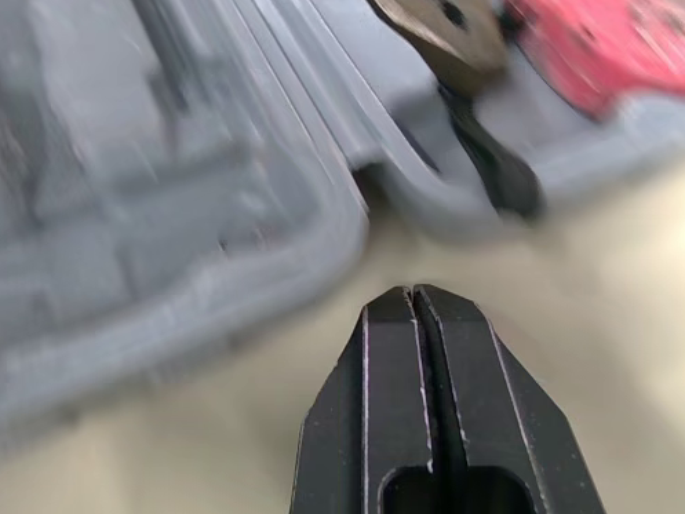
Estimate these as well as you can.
camera to the spot at pixel <438, 243> distance pls Answer: Around 0.106 m.
Distance of the spot at pixel <320, 77> from camera < 0.24 m? (yes/no) Answer: Yes.
Camera distance of the spot at pixel <447, 204>? Answer: Around 0.099 m.
What distance is the spot at pixel <144, 258> from the camera at? Answer: Around 0.092 m.
So how far away from us is the spot at pixel <550, 206> in this picture? Answer: Around 0.106 m.
how far away is the spot at pixel <634, 339> from the camera in this shot Answer: Around 0.100 m.
Quick one: depth of the spot at pixel <261, 163>? Answer: Around 0.101 m.
